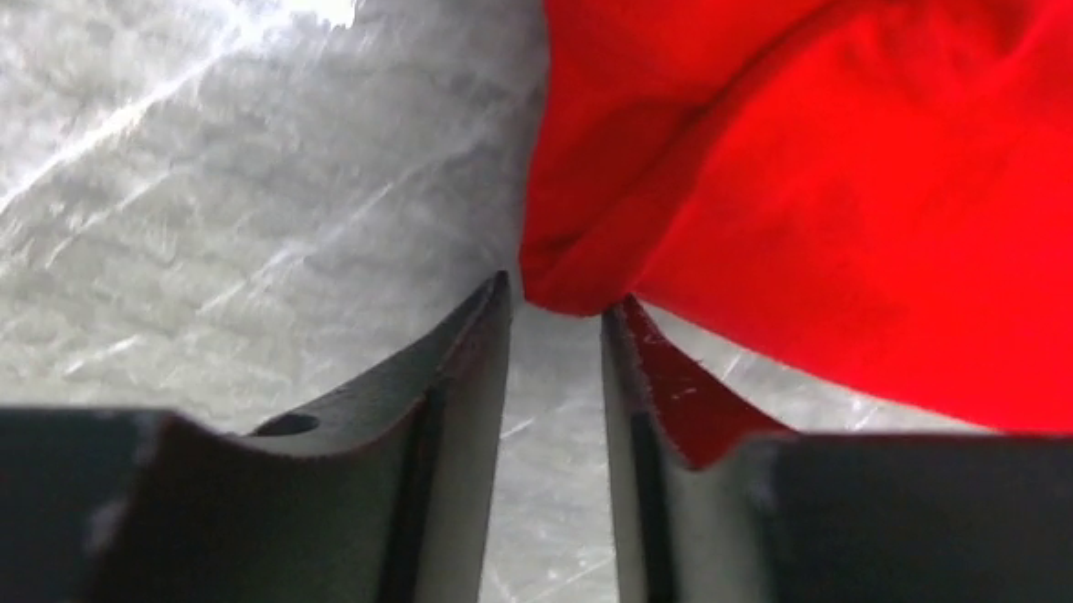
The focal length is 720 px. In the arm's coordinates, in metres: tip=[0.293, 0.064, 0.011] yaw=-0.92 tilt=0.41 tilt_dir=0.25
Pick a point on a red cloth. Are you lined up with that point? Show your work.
Red cloth: at (854, 130)
Going straight down, the gripper lands at: (554, 294)
Offset right in the picture ~ 0.057 m
Offset up in the picture ~ 0.036 m
Picture right, in the arm's axes = (cos(yaw), sin(yaw)) = (cos(-0.92), sin(-0.92)) = (0.606, -0.796)
Picture up, in the arm's axes = (-sin(yaw), cos(yaw)) = (0.796, 0.606)
Move = offset right * picture right + offset up * picture up = 0.057 * (0.606, -0.796) + 0.036 * (0.796, 0.606) = (0.063, -0.024) m
New position = tip + move = (0.293, 0.064) + (0.063, -0.024) = (0.356, 0.040) m
Length of the move = sqrt(0.063**2 + (-0.024)**2) = 0.067 m
Lined up (within 0.02 m)? 0.067 >= 0.02, so no
